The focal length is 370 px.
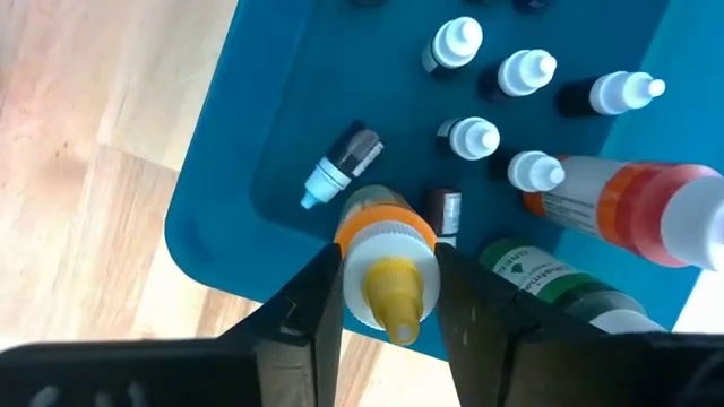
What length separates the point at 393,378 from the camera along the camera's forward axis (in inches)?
8.18

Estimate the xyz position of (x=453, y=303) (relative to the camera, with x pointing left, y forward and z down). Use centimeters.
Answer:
(-2.2, 8.7, 2.4)

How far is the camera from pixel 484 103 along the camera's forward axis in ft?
0.601

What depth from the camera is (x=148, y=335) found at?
0.196 meters

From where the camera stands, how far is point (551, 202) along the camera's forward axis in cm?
16.3

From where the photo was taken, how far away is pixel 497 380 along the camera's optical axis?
0.222ft

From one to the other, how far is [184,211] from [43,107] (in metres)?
0.114

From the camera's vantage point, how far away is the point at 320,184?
17.2 centimetres

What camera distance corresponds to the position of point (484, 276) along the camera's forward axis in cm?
8.2

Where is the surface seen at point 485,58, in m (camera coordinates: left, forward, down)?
(-0.062, 0.180, -0.071)

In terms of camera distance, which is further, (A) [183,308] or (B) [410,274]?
(A) [183,308]

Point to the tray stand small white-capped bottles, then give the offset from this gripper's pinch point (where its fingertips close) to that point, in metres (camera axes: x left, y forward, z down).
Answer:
(474, 139), offset (-0.037, 0.042, -0.044)

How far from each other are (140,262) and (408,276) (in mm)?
161

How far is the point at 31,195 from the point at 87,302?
0.061 meters

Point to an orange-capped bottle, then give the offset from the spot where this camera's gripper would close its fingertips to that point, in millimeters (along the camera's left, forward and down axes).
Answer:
(385, 259), offset (4, -14, -4)

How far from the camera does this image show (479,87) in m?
0.182

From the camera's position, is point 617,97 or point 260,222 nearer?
point 617,97

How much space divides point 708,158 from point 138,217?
255mm

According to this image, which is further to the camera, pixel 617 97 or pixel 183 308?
pixel 183 308
